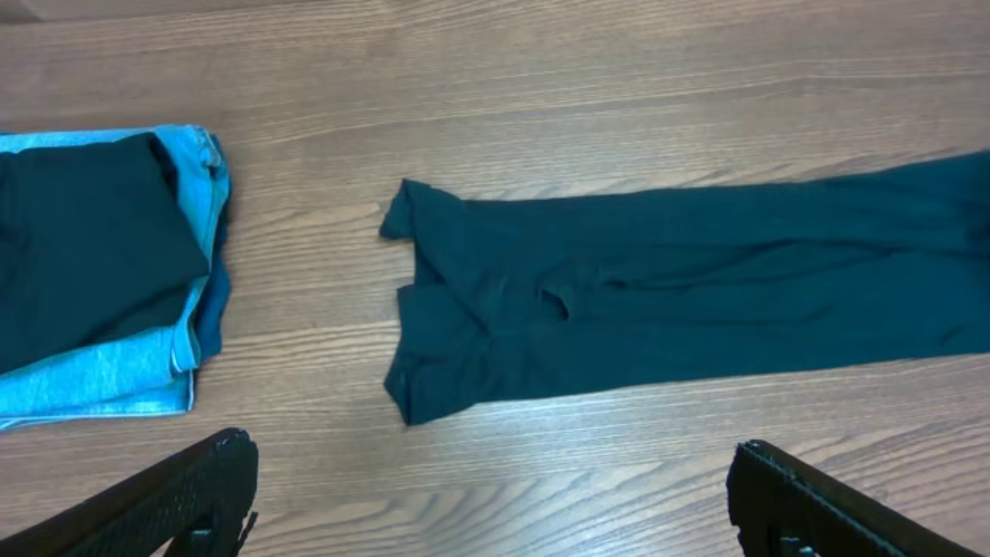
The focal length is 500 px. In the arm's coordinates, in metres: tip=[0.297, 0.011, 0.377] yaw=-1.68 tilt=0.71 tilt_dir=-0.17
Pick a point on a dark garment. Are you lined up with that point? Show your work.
Dark garment: at (101, 256)
Spot straight below the gripper: (474, 418)
Offset right in the picture ≈ -0.288 m
Offset up in the picture ≈ 0.119 m
Picture right, in the arm's axes = (cos(yaw), sin(yaw)) = (cos(-1.68), sin(-1.68)) = (-0.109, -0.994)
Picture up, in the arm's axes = (-sin(yaw), cos(yaw)) = (0.994, -0.109)
Move = offset right * picture right + offset up * picture up = -0.288 * (-0.109, -0.994) + 0.119 * (0.994, -0.109) = (0.150, 0.273) m
Target = tip + move = (0.297, 0.011) + (0.150, 0.273) = (0.447, 0.284) m
Distance to move = sqrt(0.150^2 + 0.273^2) = 0.311 m
Lined up (within 0.02 m)? 0.311 >= 0.02, so no
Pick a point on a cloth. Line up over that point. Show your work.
Cloth: at (121, 378)
Spot straight below the gripper: (474, 418)
Offset right in the picture ≈ -0.288 m
Offset up in the picture ≈ 0.030 m
Picture right, in the arm's axes = (cos(yaw), sin(yaw)) = (cos(-1.68), sin(-1.68)) = (-0.109, -0.994)
Picture up, in the arm's axes = (-sin(yaw), cos(yaw)) = (0.994, -0.109)
Move = offset right * picture right + offset up * picture up = -0.288 * (-0.109, -0.994) + 0.030 * (0.994, -0.109) = (0.061, 0.283) m
Target = tip + move = (0.297, 0.011) + (0.061, 0.283) = (0.358, 0.294) m
Distance to move = sqrt(0.061^2 + 0.283^2) = 0.289 m
Already lined up (within 0.02 m)? 0.289 >= 0.02, so no
